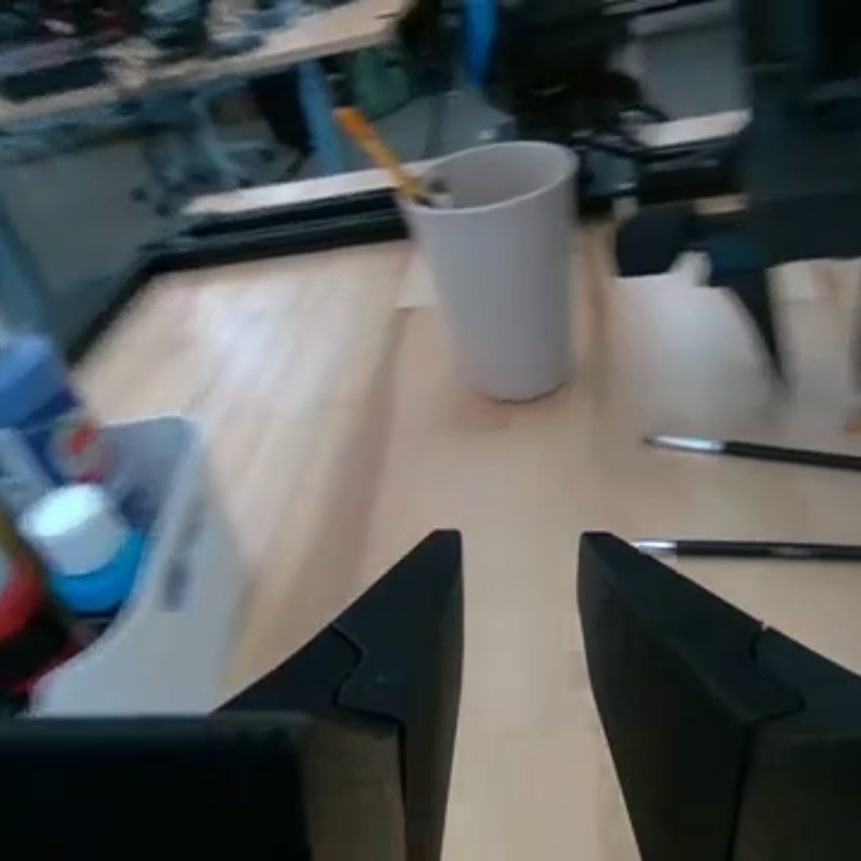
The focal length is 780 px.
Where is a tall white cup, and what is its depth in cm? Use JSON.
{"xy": [498, 240], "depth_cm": 35.5}
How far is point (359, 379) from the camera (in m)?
0.489
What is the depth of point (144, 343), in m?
0.595
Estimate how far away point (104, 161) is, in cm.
410.6
